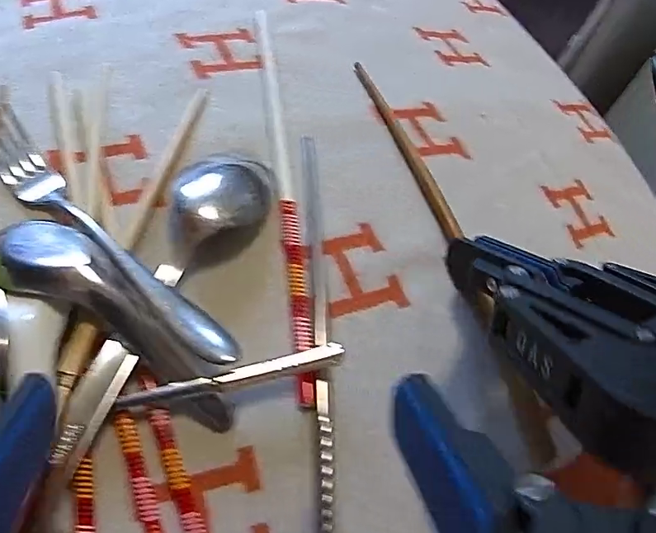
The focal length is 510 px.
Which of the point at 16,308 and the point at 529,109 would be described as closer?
the point at 16,308

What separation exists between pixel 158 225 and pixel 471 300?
14.5 centimetres

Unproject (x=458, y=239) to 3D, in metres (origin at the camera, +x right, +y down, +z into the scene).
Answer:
(0.061, -0.012, 0.231)

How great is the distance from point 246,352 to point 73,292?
69mm

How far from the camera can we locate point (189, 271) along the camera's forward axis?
0.653 ft

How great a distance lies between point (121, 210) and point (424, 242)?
14.1cm

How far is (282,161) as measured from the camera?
241mm

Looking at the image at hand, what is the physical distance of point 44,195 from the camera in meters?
0.191

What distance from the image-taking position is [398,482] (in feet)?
0.602

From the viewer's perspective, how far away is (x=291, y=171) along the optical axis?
0.240 meters

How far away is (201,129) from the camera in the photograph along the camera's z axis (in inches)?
9.31

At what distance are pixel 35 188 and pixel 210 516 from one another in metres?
0.155

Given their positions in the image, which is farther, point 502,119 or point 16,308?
point 502,119

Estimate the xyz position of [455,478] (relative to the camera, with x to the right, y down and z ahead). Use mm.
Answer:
(24, 38, 85)

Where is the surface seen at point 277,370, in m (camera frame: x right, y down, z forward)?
(-0.017, 0.037, 0.176)

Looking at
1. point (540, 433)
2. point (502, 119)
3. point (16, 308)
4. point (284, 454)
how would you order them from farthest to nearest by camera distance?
point (502, 119) → point (540, 433) → point (284, 454) → point (16, 308)

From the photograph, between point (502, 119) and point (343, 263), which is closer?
point (343, 263)

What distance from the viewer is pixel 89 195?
19.4 cm

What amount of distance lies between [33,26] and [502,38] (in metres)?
0.357

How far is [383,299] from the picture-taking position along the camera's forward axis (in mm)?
221

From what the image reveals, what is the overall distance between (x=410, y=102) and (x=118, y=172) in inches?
6.94

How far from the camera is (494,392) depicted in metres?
0.215

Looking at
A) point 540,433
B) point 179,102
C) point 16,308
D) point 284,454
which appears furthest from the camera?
point 179,102
